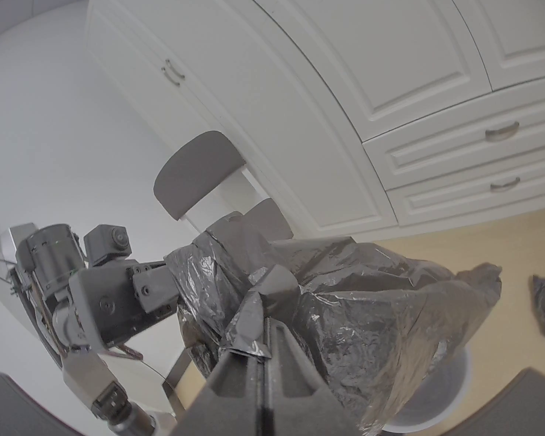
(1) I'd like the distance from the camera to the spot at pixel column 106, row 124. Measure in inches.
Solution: 28.8 inches
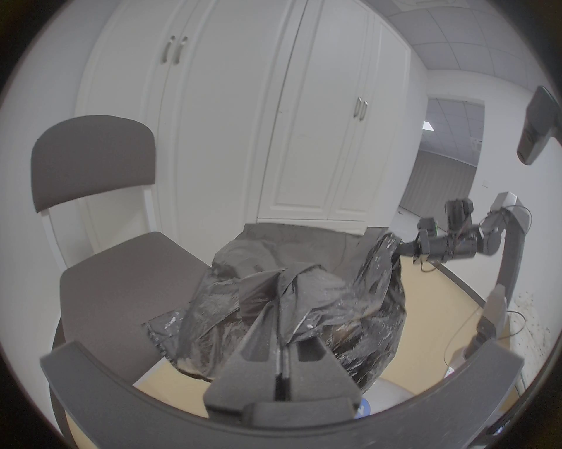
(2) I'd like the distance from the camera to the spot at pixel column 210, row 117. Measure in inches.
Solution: 16.0 inches
